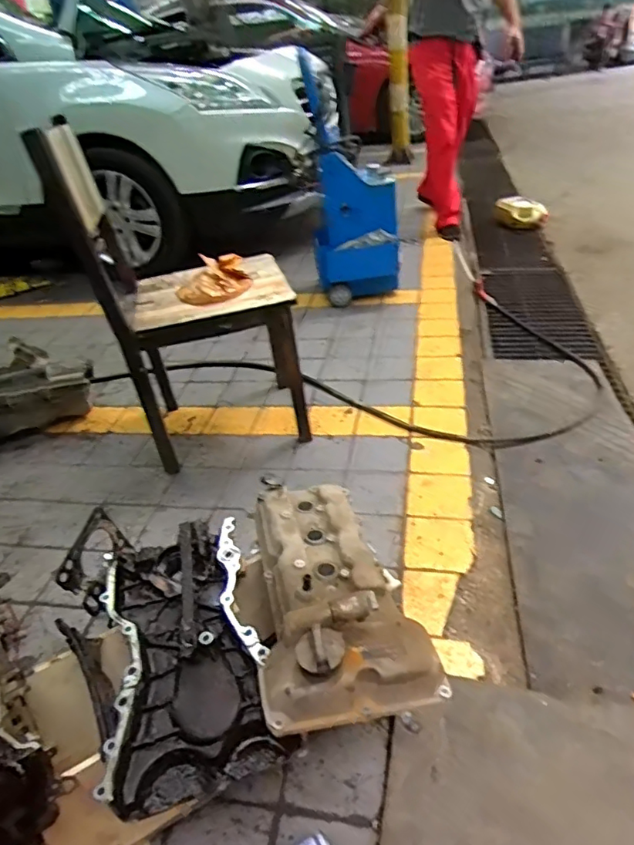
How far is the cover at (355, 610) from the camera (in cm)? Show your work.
Opposite edges: (329, 484), (329, 728)
Real size: about 34.1 cm
Apparent size = 728 - 484 = 244 px
Focal length: about 550 px
Depth = focal length * real size / apparent size = 550 * 34.1 / 244 = 76.9 cm
